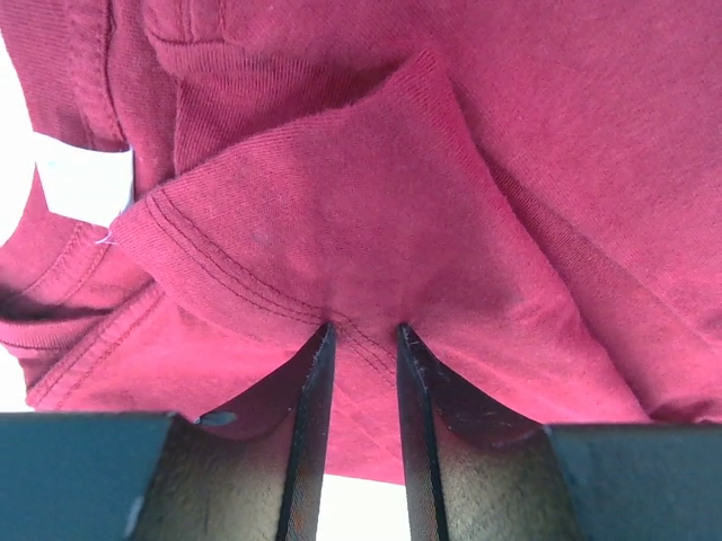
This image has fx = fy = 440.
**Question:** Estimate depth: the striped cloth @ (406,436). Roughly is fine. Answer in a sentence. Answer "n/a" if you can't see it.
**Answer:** n/a

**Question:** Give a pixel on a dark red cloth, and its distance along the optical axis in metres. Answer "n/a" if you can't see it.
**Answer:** (372,203), 0.11m

